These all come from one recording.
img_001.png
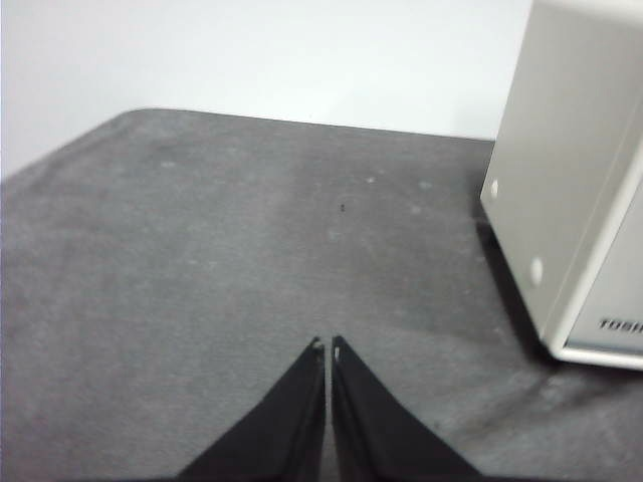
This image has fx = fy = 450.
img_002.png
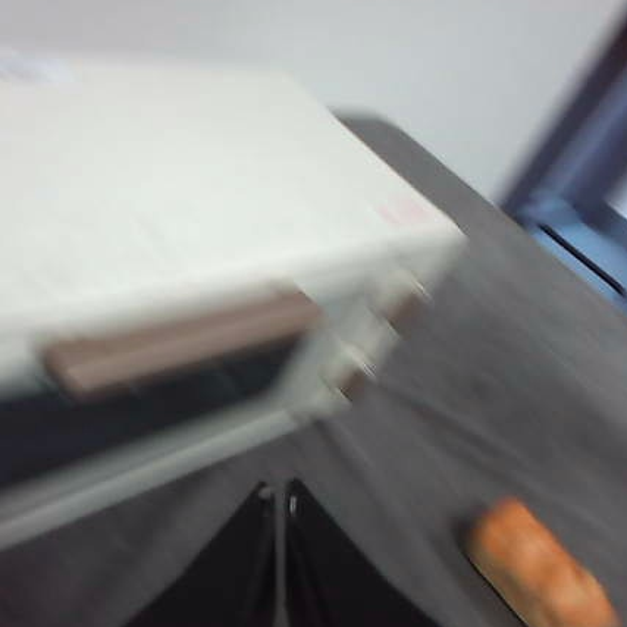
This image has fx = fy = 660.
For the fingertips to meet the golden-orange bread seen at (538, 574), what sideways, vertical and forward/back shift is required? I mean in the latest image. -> Looks like 177 mm to the right, 244 mm down and 275 mm forward.
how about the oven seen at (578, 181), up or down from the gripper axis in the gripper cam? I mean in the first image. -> Go up.
